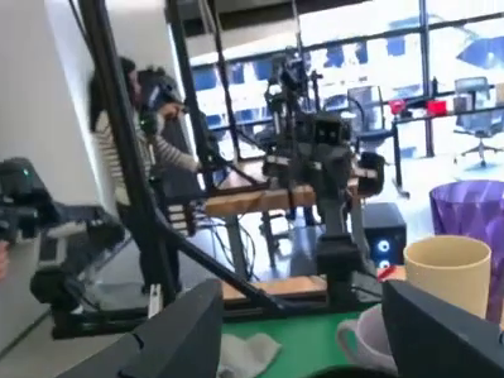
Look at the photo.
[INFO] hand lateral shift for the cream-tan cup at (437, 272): 5.2 inches to the right
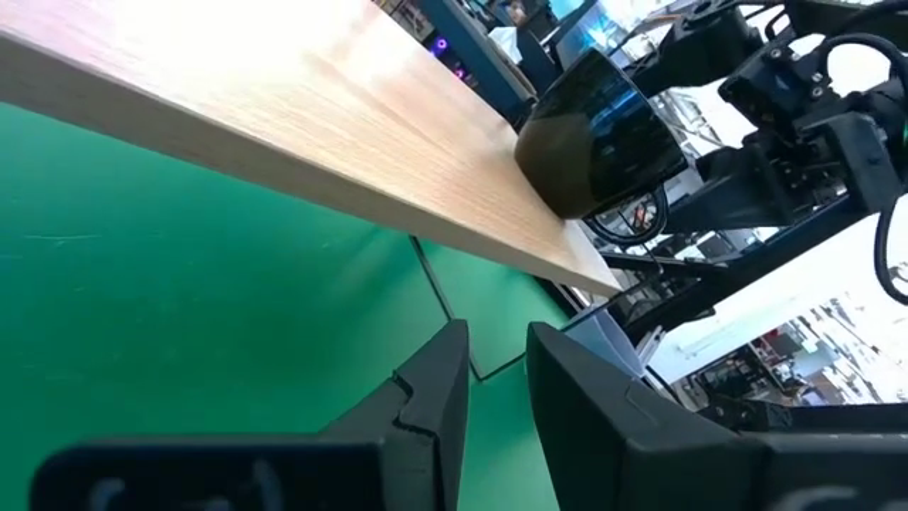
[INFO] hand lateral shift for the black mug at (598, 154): 3.2 inches to the right
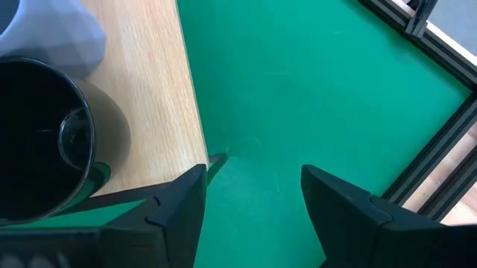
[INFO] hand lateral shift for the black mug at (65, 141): 7.1 inches to the left
